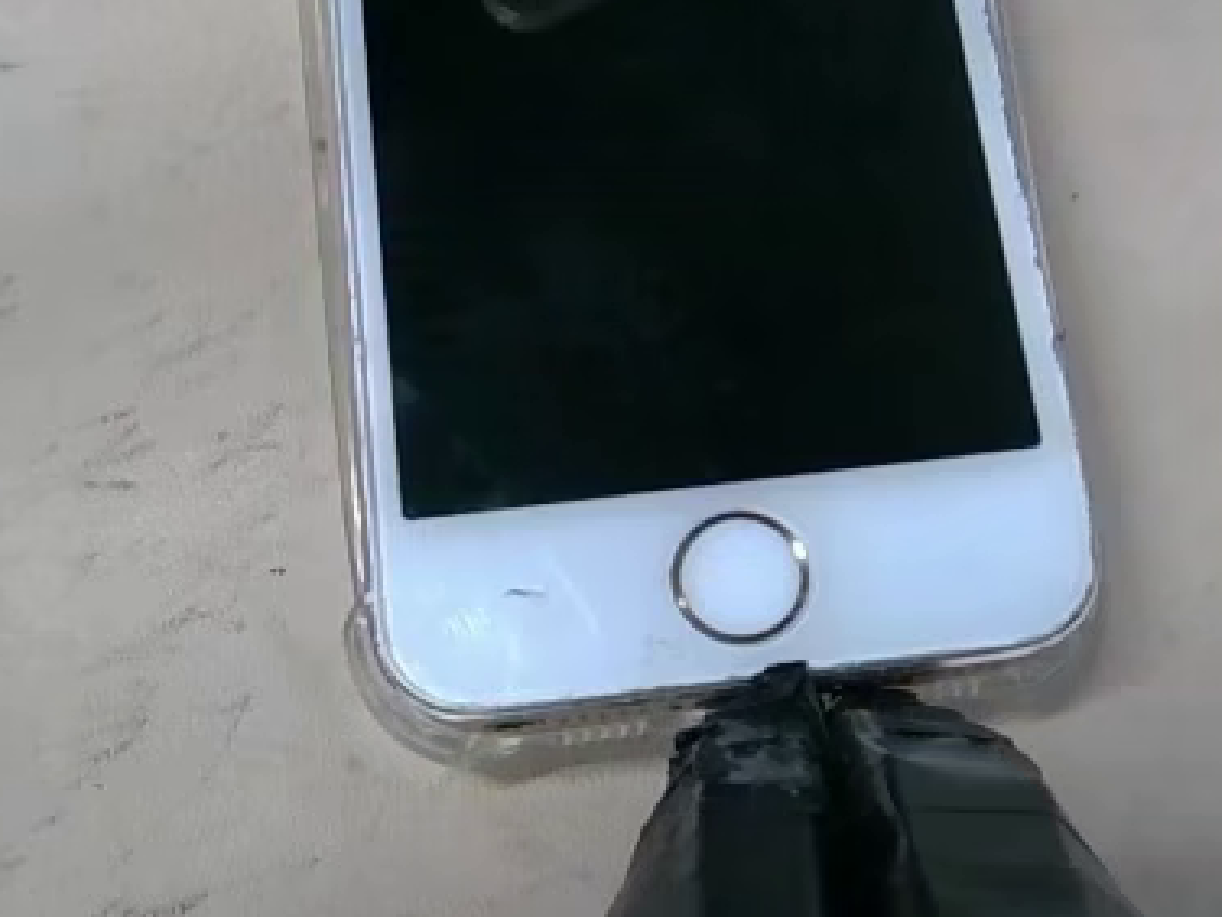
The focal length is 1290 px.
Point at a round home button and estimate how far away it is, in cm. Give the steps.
Location: (745, 573)
Edges: (671, 578), (807, 578)
Apparent size = 807 - 671 = 136 px
Actual size ≈ 1.1 cm
Depth = focal length * actual size / apparent size = 1290 * 1.1 / 136 = 10.4 cm
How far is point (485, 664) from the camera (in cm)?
10.3
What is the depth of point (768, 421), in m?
0.108
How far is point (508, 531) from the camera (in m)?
0.105
